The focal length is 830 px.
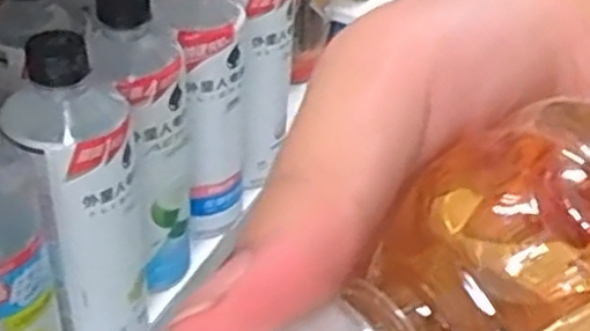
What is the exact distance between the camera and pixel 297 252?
12.5 cm

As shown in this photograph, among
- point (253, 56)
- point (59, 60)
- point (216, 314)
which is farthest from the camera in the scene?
point (253, 56)

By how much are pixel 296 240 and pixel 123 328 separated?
0.421m

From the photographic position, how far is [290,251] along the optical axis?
12.5cm

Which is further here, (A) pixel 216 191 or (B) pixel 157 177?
(A) pixel 216 191

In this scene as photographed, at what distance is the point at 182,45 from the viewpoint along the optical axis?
0.530 m

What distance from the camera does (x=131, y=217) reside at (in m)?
0.480

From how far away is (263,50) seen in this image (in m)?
0.606

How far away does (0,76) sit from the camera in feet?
1.674

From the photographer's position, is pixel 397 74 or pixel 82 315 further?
pixel 82 315

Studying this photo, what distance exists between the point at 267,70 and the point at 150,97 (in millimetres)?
148

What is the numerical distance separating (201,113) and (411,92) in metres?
0.417

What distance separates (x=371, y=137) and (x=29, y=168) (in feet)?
1.085

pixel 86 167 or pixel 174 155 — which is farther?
pixel 174 155

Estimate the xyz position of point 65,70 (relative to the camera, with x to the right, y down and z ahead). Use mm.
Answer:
(-114, -47, 424)

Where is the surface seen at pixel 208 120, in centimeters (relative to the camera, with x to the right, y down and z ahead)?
(-5.8, -3.0, 56.4)

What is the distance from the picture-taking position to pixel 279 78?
633 mm

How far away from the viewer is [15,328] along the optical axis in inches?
17.44

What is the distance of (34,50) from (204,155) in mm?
174

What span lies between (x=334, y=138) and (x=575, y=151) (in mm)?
43

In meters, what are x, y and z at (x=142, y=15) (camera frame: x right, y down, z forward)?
(-0.086, -0.085, 0.482)

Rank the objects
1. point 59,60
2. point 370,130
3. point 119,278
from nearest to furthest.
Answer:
point 370,130
point 59,60
point 119,278

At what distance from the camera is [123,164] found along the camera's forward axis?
18.10 inches
